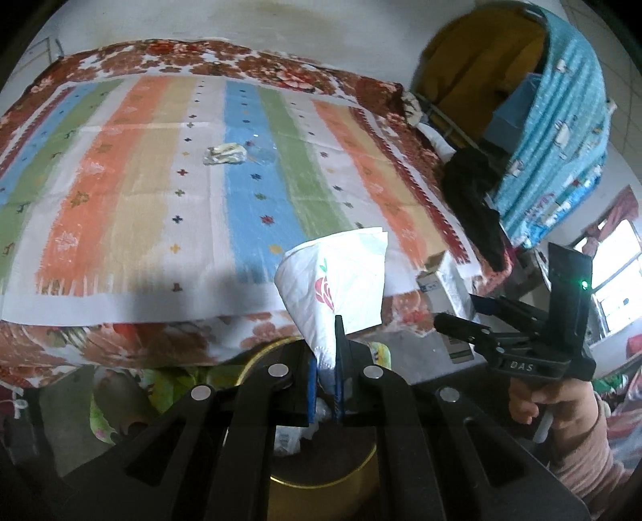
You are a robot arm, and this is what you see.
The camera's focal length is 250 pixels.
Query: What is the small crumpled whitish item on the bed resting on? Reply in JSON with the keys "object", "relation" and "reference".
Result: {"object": "small crumpled whitish item", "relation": "on", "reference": "striped bedcover"}
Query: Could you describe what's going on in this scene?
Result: A black gripper holds up a white plastic wrapper or bag with a pinkish-red print, above a round container with a gold-coloured rim. Behind it is a bed with a striped cover, and fabrics are piled at the upper right. A person's hand at the right grips another black handheld device.
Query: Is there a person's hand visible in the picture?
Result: Yes, at the right.
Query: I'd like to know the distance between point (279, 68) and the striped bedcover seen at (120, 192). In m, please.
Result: Around 0.934 meters.
